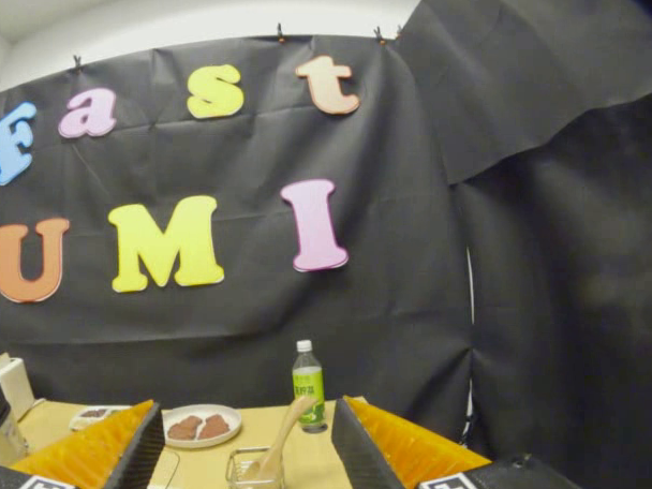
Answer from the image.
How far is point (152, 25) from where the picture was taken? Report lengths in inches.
Looking through the camera, point (152, 25) is about 45.4 in away.
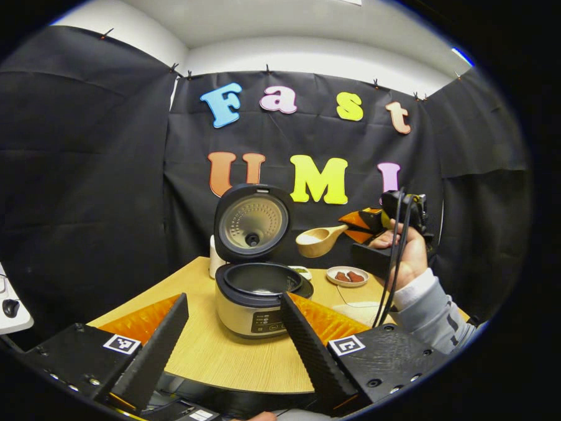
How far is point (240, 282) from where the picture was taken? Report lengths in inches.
Looking through the camera, point (240, 282) is about 19.2 in away.
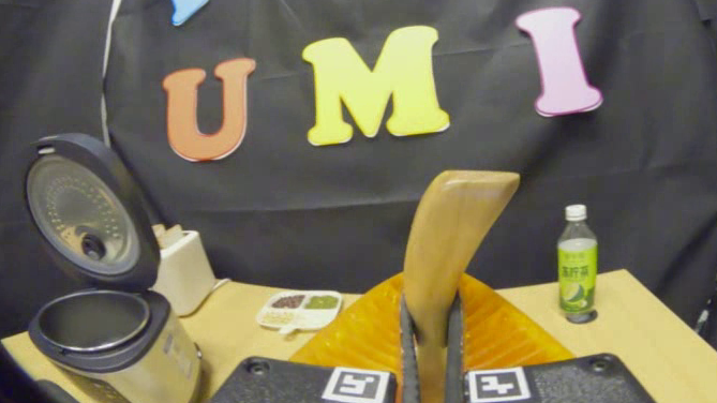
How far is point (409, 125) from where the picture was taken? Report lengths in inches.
Looking through the camera, point (409, 125) is about 32.5 in away.
